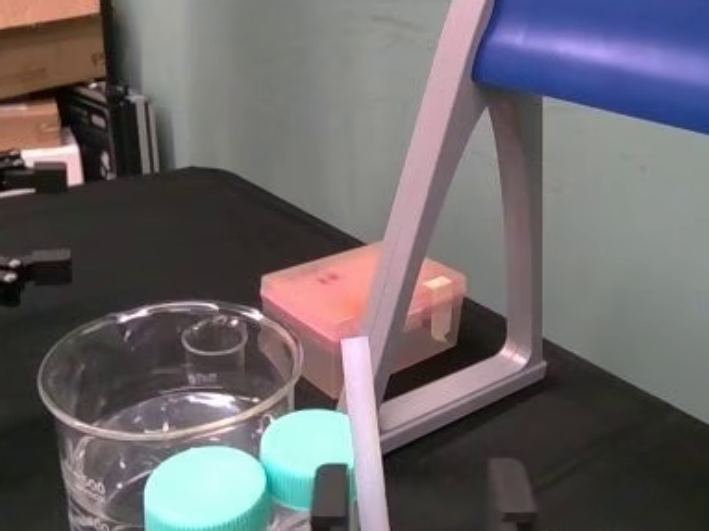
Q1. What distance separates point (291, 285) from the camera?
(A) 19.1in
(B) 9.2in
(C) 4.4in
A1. (A) 19.1in

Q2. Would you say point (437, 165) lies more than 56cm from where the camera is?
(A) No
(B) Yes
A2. (A) No

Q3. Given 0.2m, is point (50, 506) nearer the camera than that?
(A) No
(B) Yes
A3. (A) No

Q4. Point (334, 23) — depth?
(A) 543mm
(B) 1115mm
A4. (B) 1115mm

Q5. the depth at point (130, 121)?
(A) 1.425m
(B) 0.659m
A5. (A) 1.425m

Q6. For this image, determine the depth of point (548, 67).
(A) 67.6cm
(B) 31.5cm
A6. (B) 31.5cm

